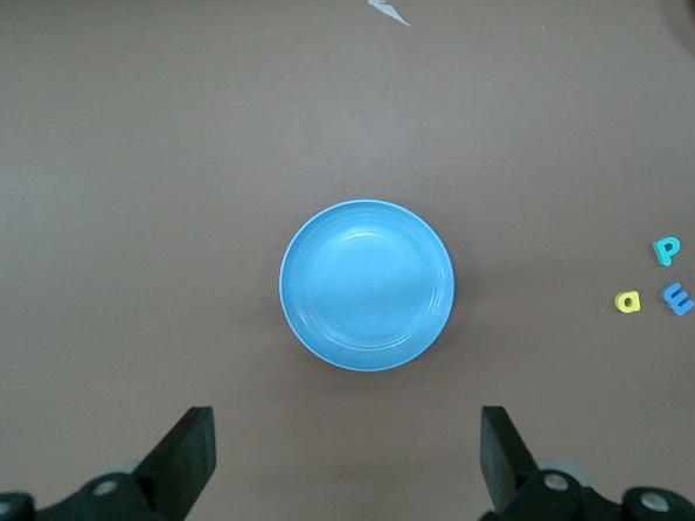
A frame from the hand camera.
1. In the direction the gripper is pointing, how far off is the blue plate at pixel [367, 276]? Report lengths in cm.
Around 36.7 centimetres
